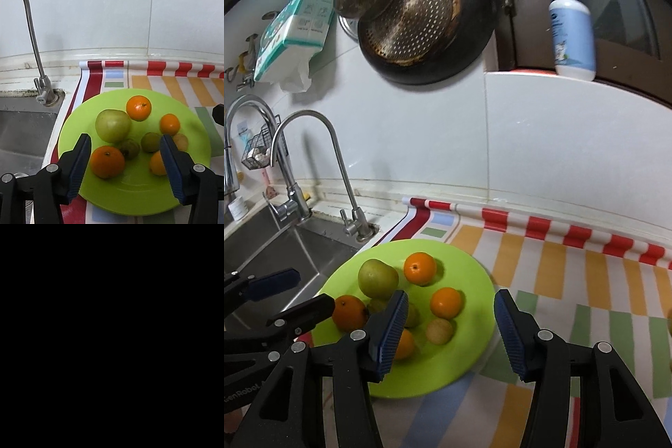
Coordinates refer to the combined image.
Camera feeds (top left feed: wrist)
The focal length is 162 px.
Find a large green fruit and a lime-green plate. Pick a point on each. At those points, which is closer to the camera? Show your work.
Large green fruit: at (113, 129), depth ≈ 20.8 cm
Lime-green plate: at (193, 128), depth ≈ 23.9 cm
Depths: 20.8 < 23.9
Closer: large green fruit
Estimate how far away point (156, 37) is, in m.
0.346
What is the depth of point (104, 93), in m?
0.295
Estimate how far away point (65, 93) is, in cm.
33.3
